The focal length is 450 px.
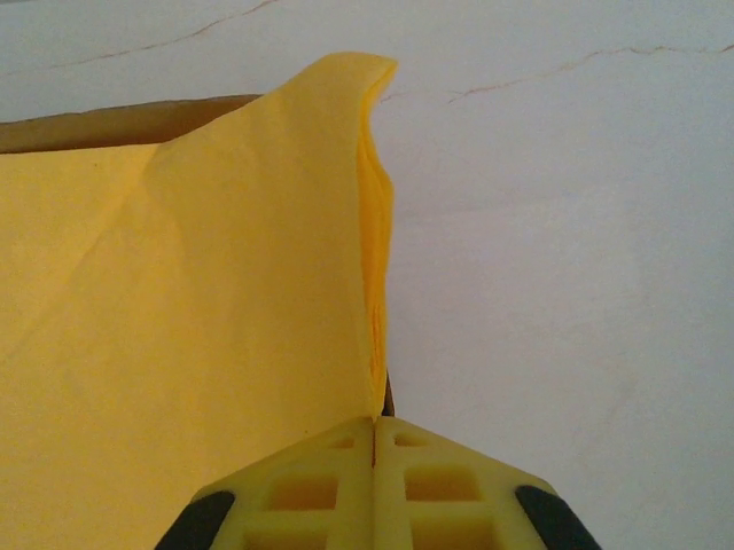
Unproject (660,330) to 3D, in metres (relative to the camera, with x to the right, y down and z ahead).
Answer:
(0.142, 0.027, 0.217)

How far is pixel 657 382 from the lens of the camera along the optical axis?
0.708 ft

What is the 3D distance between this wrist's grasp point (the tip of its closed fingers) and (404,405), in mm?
115

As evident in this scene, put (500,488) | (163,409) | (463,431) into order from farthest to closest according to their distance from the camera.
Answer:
(463,431), (163,409), (500,488)

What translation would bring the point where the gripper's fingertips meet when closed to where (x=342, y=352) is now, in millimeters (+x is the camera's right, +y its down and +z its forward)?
(-11, -5, 81)

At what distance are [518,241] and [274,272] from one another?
4.53 inches

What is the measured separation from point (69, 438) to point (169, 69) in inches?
6.33

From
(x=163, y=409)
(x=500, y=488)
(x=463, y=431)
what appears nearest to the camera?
(x=500, y=488)

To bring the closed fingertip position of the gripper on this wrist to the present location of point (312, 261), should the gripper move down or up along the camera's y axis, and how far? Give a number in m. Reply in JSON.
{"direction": "up", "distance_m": 0.040}

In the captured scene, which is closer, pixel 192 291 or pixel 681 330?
pixel 192 291

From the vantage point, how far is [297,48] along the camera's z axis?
0.209 meters

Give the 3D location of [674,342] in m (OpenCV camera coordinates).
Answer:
(0.150, 0.033, 0.217)

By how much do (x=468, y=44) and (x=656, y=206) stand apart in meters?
0.122

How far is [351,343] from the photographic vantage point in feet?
0.573

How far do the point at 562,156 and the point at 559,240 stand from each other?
4.1 centimetres

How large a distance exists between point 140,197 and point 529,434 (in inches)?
7.84

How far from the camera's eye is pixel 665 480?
0.214 metres

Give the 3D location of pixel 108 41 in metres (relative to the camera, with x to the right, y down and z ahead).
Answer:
(-0.118, -0.106, 0.204)

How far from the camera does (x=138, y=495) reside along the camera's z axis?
16.9cm

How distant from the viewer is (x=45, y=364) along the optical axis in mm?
169

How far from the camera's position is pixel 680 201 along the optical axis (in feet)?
0.724

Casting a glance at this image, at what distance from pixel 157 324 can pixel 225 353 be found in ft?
0.093

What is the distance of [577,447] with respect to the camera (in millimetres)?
211

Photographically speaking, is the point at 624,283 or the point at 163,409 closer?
the point at 163,409

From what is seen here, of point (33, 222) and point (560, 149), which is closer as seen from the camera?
point (33, 222)

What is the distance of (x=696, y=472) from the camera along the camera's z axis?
0.215m

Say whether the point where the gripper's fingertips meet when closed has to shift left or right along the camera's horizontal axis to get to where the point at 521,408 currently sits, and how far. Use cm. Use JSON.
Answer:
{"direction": "right", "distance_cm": 7.0}
